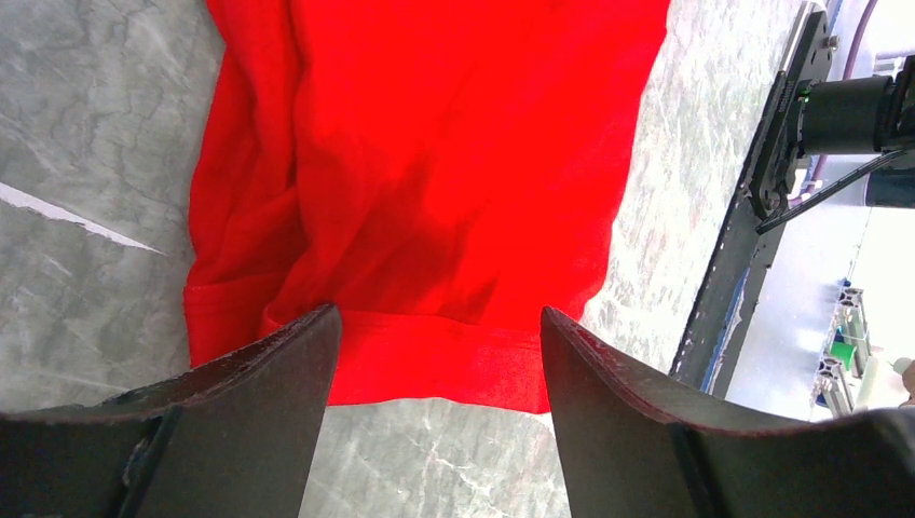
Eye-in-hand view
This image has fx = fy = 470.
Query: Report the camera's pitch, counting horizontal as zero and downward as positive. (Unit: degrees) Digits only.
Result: 48
